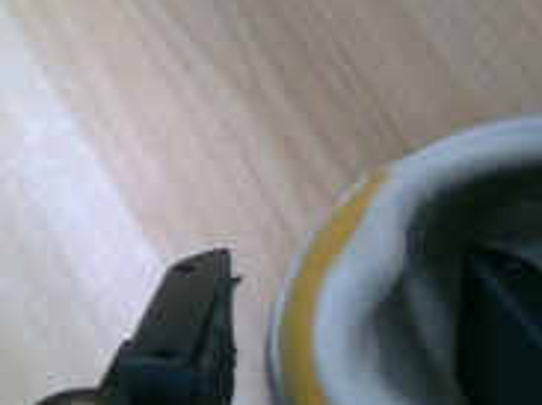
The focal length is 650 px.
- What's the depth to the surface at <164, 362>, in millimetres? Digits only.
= 70
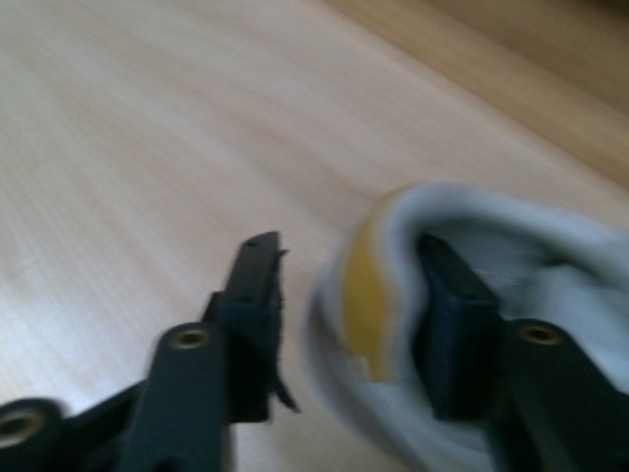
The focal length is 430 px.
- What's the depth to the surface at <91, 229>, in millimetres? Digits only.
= 157
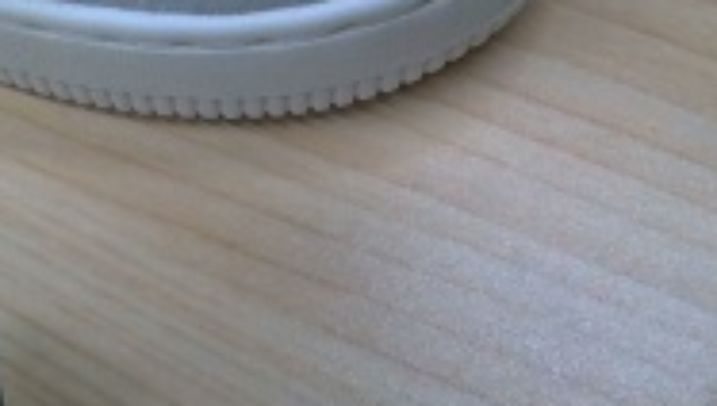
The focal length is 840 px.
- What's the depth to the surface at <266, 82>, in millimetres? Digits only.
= 112
